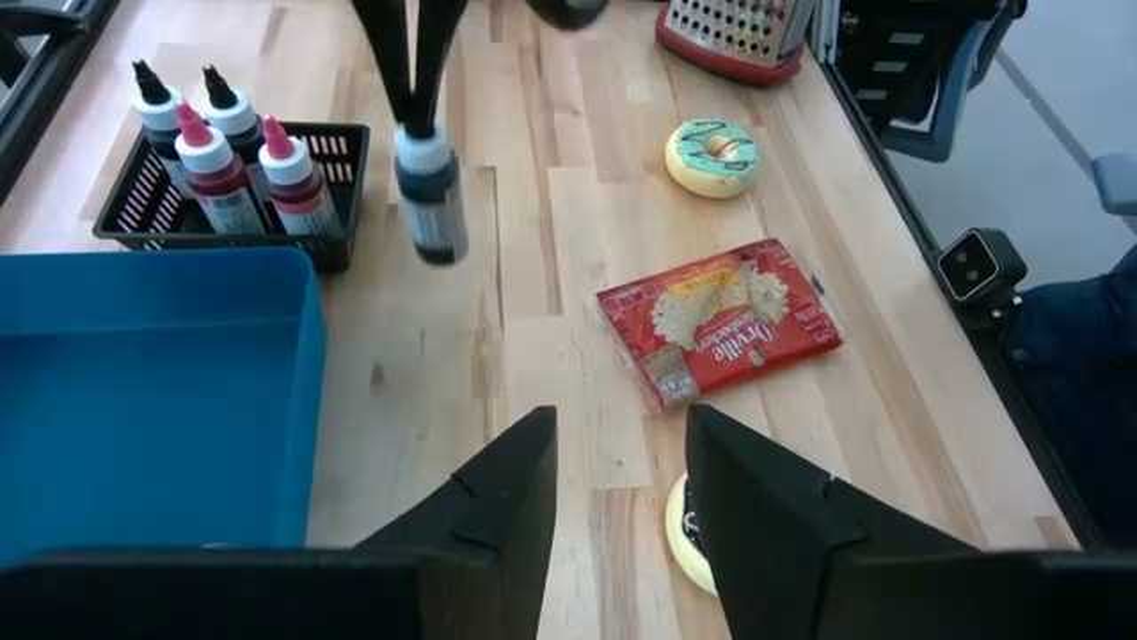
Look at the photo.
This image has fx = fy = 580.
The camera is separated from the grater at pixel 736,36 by 22.2 inches.
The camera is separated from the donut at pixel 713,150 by 19.6 inches.
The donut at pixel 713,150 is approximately 3.1 inches in width.
